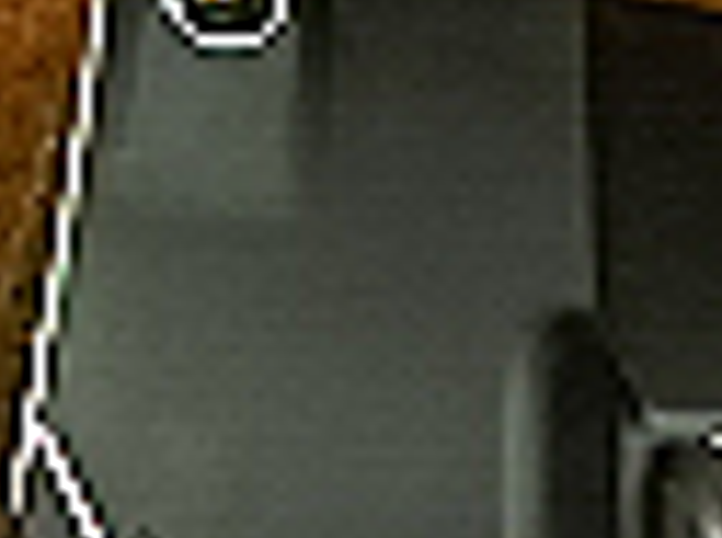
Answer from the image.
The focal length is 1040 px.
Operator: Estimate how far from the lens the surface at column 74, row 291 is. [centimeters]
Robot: 42.1 centimeters
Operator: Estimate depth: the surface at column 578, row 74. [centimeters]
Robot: 47.7 centimeters
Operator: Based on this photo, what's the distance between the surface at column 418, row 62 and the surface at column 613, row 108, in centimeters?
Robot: 11.3 centimeters
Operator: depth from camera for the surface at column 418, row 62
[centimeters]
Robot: 46.5 centimeters
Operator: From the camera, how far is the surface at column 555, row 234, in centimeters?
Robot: 45.2 centimeters
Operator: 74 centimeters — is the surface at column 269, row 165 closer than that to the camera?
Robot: yes
